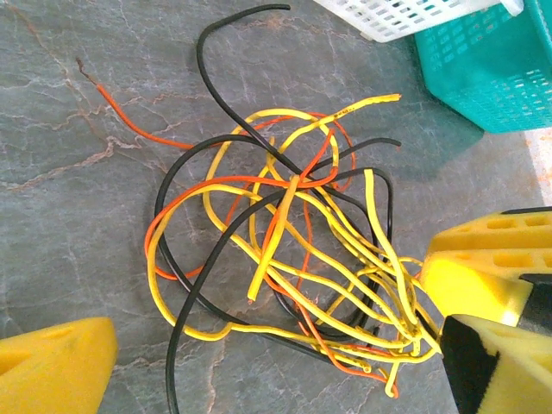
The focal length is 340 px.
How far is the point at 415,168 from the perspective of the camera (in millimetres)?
310

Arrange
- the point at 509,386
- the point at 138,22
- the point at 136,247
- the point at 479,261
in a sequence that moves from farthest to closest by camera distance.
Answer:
the point at 138,22, the point at 136,247, the point at 479,261, the point at 509,386

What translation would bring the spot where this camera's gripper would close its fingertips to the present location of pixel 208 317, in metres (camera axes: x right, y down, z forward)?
(-0.030, 0.015, 0.058)

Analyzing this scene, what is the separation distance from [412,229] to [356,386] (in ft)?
0.451

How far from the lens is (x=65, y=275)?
0.122 meters

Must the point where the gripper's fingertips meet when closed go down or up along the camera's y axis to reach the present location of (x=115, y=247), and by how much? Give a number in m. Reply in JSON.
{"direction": "up", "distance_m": 0.019}

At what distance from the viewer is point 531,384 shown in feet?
0.201

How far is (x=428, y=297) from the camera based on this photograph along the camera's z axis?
0.881ft

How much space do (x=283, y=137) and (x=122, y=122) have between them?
0.316ft

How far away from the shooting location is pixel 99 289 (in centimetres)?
12.8

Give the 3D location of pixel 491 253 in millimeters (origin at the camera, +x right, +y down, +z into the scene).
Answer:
(79, 16, 120)

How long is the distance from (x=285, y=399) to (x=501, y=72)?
1.053ft

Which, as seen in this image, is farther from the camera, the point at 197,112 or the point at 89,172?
the point at 197,112

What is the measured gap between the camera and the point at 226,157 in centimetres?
18.1

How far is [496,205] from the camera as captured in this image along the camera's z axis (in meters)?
0.423

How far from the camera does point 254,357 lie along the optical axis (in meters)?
0.161

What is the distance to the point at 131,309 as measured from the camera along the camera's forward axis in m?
0.133

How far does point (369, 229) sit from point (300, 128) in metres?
0.091

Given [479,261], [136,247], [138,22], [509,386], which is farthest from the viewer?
[138,22]

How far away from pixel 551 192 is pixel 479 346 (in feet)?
2.279

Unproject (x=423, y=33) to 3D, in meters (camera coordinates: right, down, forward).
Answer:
(0.160, -0.184, 0.355)

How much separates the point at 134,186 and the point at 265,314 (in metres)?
0.088

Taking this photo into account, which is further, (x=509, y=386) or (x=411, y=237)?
(x=411, y=237)

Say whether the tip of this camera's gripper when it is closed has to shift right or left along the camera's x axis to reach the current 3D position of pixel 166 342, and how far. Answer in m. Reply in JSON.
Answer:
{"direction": "left", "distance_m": 0.044}

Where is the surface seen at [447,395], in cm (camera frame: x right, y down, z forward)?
(13.1, 14.1, 25.2)

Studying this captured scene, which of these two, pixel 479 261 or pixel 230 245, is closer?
pixel 479 261

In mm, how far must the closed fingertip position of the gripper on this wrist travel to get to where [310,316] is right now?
97
